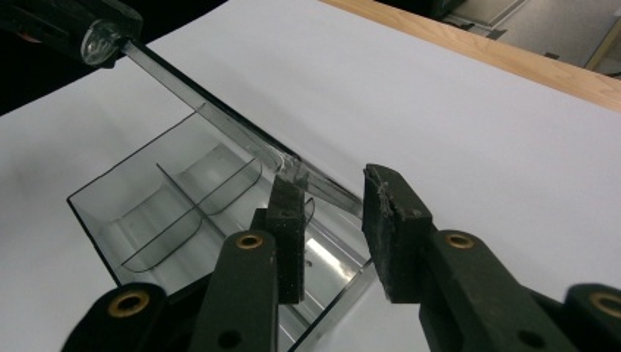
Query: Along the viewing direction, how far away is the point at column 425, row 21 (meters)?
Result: Looks like 0.411 m.
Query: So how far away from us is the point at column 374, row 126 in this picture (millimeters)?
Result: Maybe 284 mm.
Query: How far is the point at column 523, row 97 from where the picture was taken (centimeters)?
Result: Approximately 28.5 cm.
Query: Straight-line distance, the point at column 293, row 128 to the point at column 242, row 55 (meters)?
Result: It comes to 0.147 m.
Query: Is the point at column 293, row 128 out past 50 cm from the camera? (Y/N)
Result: N
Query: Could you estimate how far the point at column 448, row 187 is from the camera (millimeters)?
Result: Depth: 239 mm.
